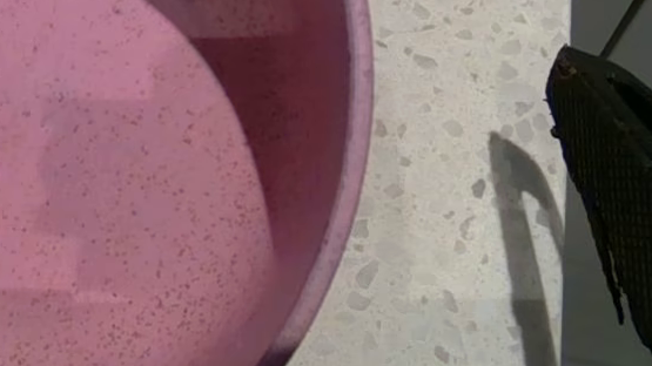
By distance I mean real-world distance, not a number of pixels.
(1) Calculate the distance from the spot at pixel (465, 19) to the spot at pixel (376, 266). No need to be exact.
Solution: 61 millimeters
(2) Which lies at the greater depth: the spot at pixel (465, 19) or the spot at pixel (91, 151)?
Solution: the spot at pixel (465, 19)
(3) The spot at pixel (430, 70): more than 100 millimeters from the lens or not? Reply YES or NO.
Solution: YES
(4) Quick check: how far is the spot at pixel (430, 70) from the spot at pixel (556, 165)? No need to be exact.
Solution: 31 millimeters
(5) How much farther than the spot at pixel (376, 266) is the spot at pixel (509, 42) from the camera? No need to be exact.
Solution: 24 millimeters
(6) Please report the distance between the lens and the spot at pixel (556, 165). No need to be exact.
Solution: 156 millimeters
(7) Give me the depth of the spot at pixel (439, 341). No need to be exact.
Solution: 140 millimeters
